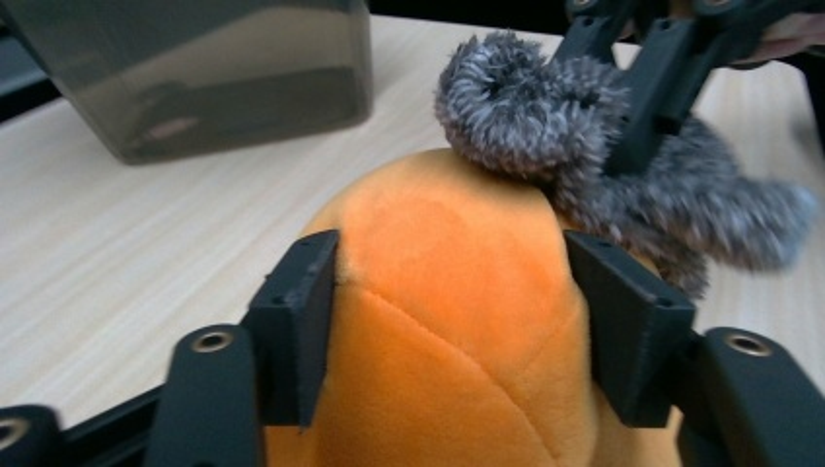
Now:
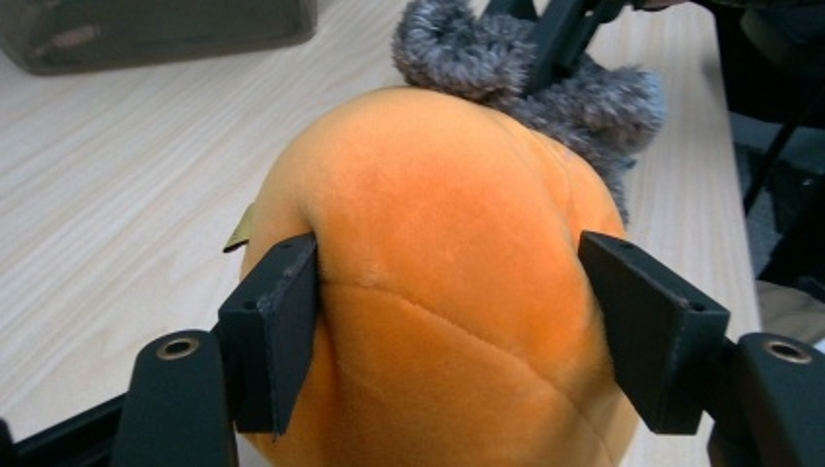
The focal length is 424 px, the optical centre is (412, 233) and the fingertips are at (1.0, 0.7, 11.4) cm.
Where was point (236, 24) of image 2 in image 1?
[298, 111]
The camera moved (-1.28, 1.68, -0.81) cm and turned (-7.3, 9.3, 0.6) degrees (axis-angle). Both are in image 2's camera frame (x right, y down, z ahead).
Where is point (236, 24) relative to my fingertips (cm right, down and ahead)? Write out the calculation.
Same point in image 1: (298, 111)
Lens distortion: small
Without the rotation = (298, 111) rotated by (7.3, -9.3, -0.6) degrees = (211, 42)
Parallax in x = 211 - 236 = -25 px
Pixels from centre = 211 - 412 = -201 px
Depth = (focal length · move right - pixels from centre · move ahead) / parallax = (424 · (-1.28) - (-201) · (-0.81)) / (-25) = (-542.72 - 162.81) / (-25) = -705.53 / (-25) = 28.2 cm
Right of the camera ≈ -11.8 cm
Down from the camera ≈ -14.1 cm
From the fingertips = (right, down, depth) - fingertips = (-11.8, -14.1, 28.2) - (1.0, 0.7, 11.4) = (-12.8, -14.8, 16.8) cm
Is that point where the fingertips would close? no
